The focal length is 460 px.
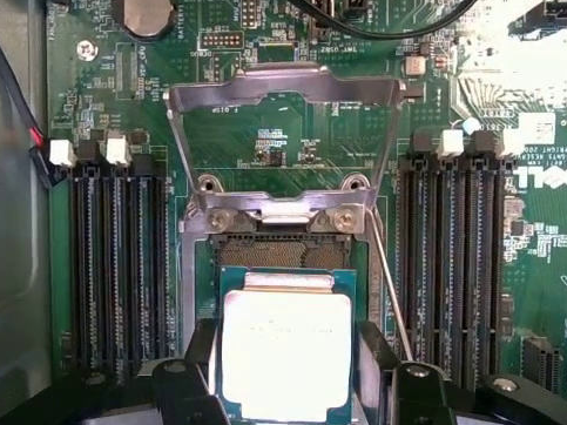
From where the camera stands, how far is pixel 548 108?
177 mm

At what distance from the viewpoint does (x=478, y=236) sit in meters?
0.176

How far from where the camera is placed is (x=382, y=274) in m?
0.177

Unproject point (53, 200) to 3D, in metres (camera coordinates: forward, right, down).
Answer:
(0.173, -0.090, -0.005)

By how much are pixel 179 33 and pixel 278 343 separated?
0.119 m

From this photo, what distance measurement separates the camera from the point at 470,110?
0.176 m

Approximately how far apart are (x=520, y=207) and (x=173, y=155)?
0.132 m

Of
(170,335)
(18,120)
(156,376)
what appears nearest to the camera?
(156,376)

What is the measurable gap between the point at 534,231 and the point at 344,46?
0.100 metres

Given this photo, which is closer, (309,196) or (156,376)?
(156,376)

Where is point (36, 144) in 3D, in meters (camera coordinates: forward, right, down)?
(0.161, -0.090, -0.025)

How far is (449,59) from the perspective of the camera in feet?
0.575

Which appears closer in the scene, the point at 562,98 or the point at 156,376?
the point at 156,376

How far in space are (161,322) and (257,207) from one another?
5.9cm

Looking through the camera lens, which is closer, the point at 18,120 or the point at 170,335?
the point at 18,120

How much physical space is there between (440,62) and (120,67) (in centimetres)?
12.1

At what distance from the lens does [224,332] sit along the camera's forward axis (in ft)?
0.462

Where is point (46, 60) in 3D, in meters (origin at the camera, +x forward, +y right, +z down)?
(0.172, -0.093, -0.059)

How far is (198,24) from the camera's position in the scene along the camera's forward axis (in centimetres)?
17.3

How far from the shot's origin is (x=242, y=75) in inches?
4.35

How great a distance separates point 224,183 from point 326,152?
0.133 ft

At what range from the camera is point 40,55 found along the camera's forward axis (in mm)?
170

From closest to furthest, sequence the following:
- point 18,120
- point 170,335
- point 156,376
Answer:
point 156,376 → point 18,120 → point 170,335
